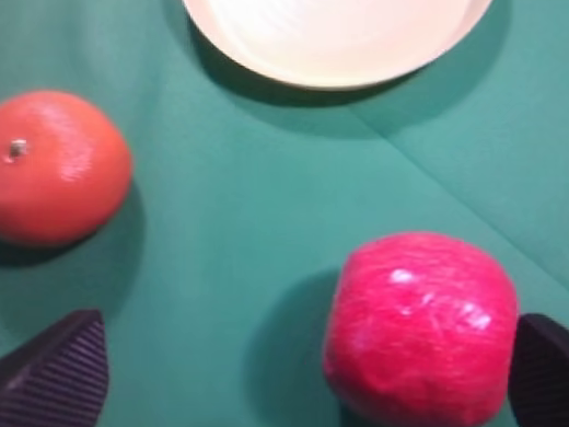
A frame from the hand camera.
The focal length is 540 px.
The picture puts the apple at x=420, y=330 at a depth of 7.4 in.
The depth of the yellow plate at x=339, y=9 exceeds that of the orange-red fruit at x=45, y=166 by 2.5 in.
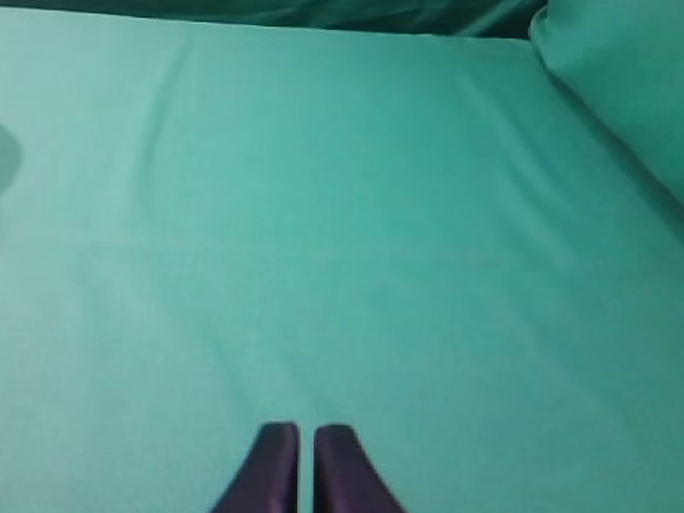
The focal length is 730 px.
The picture puts the spot at x=66, y=403 at a depth of 11.8 in.
